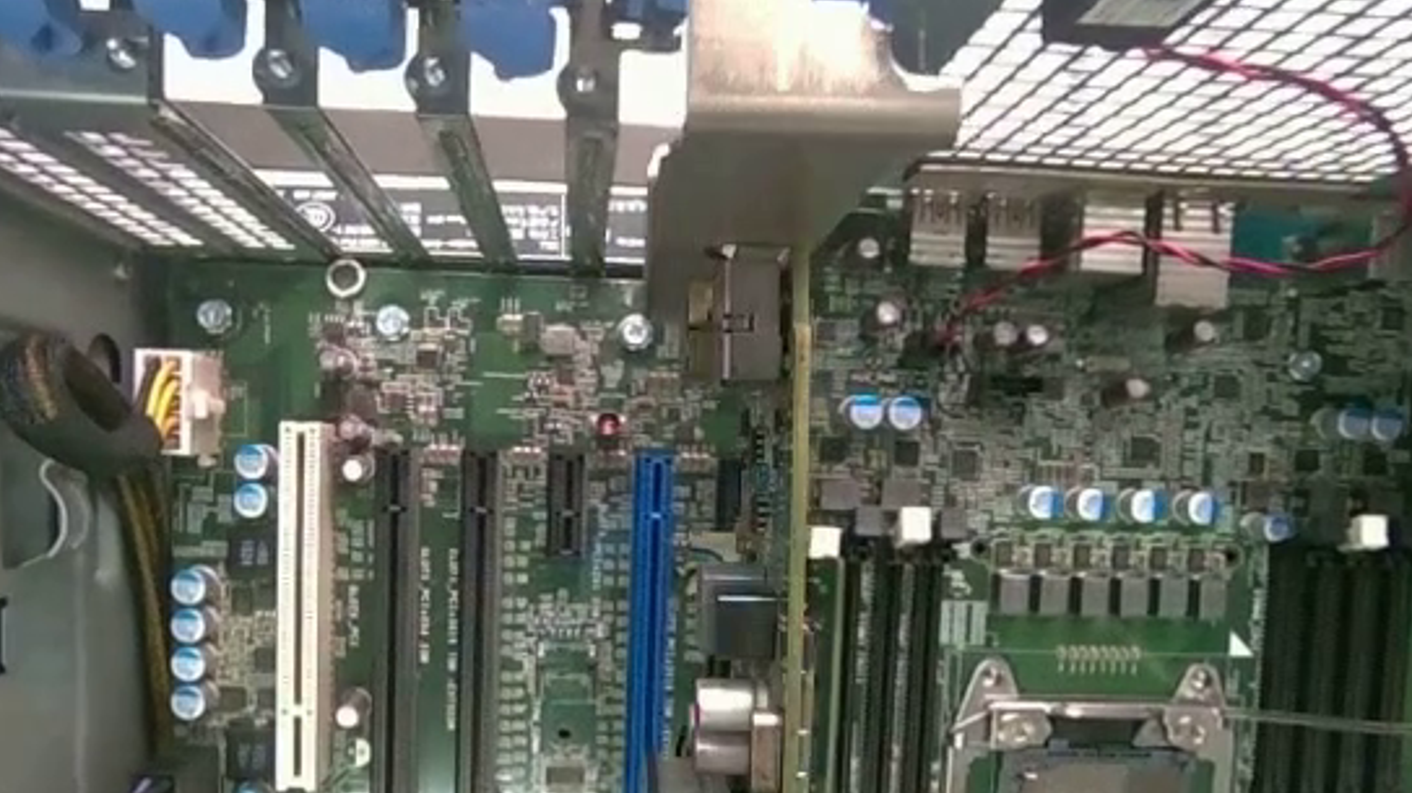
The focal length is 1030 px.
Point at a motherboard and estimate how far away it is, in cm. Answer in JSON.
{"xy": [482, 526], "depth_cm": 24.3}
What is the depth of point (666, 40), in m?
0.138
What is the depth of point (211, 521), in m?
0.245
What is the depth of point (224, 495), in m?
0.244
